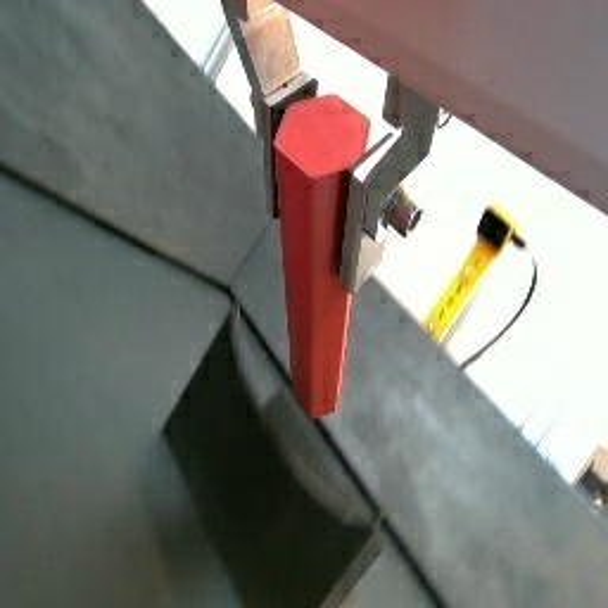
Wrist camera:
- Could you estimate how much farther point (222, 298) is from the camera than point (222, 431) in inches? Answer in JSON.
- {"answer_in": 11.5}
- Find the difference in distance from the camera, point (326, 53) versus point (502, 583). In inches, please. Answer in JSON.
- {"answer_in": 17.6}
- Depth reading at point (428, 326) in inches? Answer in JSON.
- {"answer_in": 22.5}
- What's the z-distance of point (20, 219) from the camera in inches? Answer in JSON.
- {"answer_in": 10.8}
- What's the camera's distance to point (127, 542) in inches? Answer in JSON.
- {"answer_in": 6.4}
